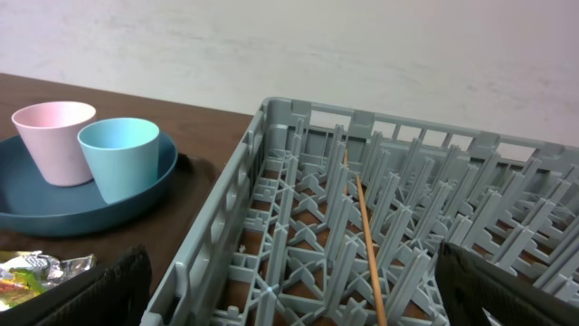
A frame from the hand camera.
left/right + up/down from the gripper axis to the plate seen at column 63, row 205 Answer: Left 24.9 centimeters / down 10.7 centimeters
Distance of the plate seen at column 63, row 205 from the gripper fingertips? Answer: ~33.7 centimeters
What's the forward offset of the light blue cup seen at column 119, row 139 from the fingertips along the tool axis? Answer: ~24.3 centimeters
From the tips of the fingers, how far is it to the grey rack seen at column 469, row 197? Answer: ~43.0 centimeters
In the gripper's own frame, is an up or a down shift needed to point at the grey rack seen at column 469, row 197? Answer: Down
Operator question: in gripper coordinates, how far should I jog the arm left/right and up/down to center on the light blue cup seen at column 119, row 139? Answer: Left 19.4 centimeters / down 4.5 centimeters
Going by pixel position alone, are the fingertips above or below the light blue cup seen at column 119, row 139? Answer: Below
